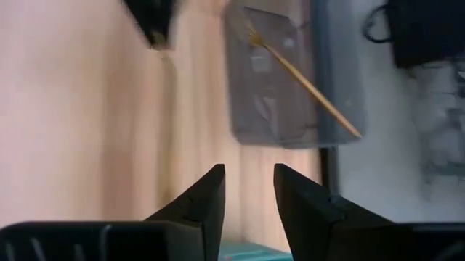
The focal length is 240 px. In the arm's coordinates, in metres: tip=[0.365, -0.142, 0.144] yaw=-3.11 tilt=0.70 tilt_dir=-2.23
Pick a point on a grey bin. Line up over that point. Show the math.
Grey bin: at (280, 87)
Where the gripper would land: (171, 169)
Offset right in the image ~ 0.141 m
Offset up in the image ~ 0.111 m
Image right, in the arm's axes = (cos(yaw), sin(yaw)) = (cos(-3.11), sin(-3.11)) = (-1.000, -0.032)
Image up, in the arm's axes = (-sin(yaw), cos(yaw)) = (0.032, -1.000)
Move = offset right * image right + offset up * image up = 0.141 * (-1.000, -0.032) + 0.111 * (0.032, -1.000) = (-0.137, -0.116) m
Goal = tip + move = (0.365, -0.142) + (-0.137, -0.116) = (0.228, -0.258) m
Distance to move = sqrt((-0.137)**2 + (-0.116)**2) = 0.180 m
Already lined up (within 0.02 m)? 0.180 >= 0.02, so no
